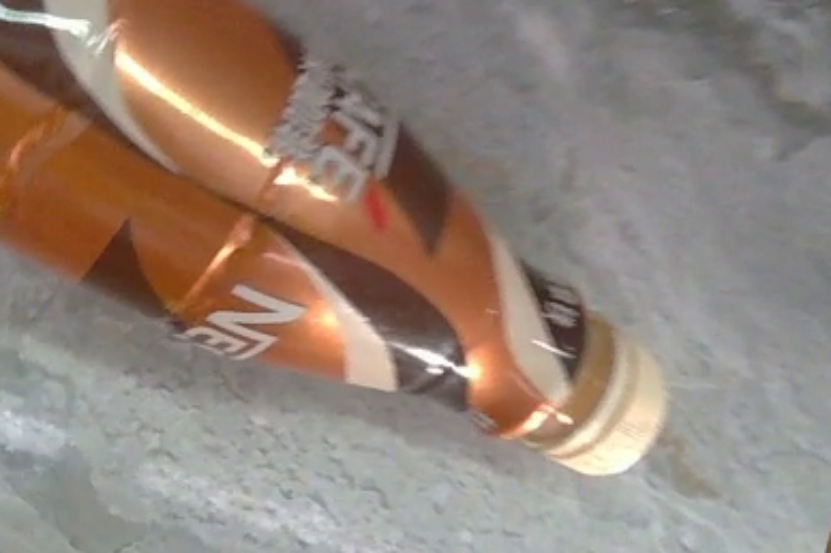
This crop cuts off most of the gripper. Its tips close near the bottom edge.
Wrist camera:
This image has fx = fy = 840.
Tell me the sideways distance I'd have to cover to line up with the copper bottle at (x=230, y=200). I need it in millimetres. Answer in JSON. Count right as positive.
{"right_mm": -26}

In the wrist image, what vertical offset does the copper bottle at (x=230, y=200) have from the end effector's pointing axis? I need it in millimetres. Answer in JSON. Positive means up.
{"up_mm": 20}

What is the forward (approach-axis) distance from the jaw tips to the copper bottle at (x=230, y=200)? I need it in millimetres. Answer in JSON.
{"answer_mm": 50}

